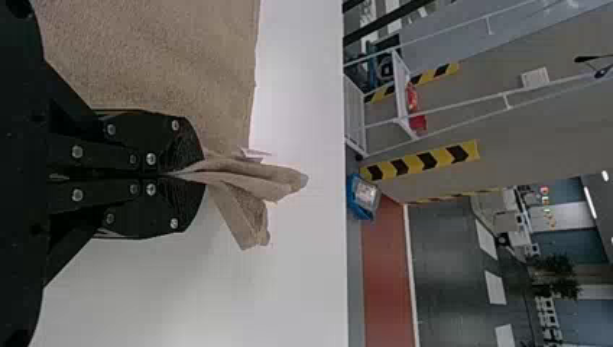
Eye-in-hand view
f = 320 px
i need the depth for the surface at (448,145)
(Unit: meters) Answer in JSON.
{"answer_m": 1.982}

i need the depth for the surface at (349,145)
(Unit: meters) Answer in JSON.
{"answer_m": 2.142}

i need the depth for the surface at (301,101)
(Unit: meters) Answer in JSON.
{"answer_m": 0.411}

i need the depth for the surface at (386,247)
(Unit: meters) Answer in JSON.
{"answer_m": 2.512}

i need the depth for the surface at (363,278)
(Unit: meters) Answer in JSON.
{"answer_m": 2.117}

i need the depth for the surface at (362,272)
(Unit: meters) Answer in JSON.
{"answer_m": 2.106}

